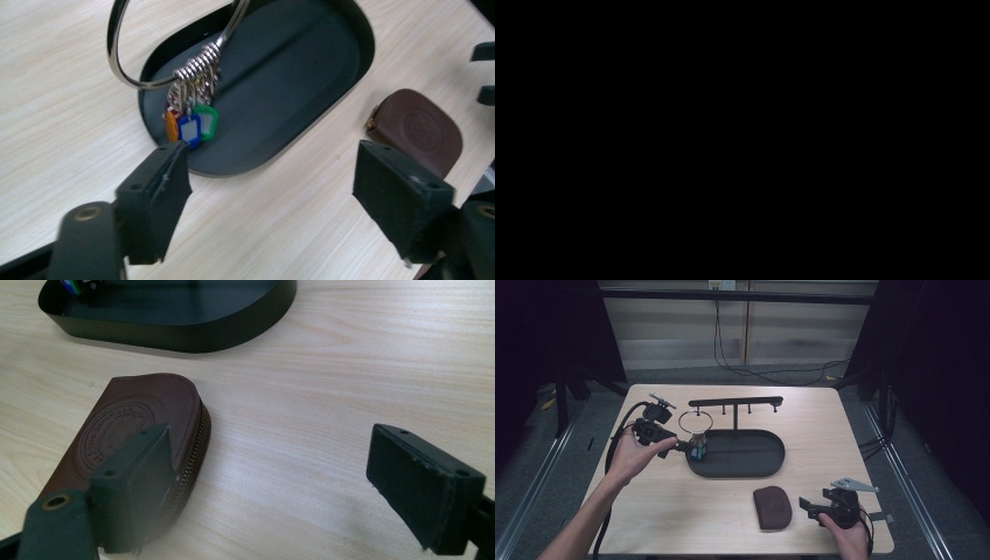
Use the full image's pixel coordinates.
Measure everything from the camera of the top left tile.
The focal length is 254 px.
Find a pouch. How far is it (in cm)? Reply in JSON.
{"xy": [418, 127], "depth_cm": 29.3}
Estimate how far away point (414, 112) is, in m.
0.30
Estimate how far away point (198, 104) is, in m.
0.22
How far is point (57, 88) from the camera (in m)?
0.23
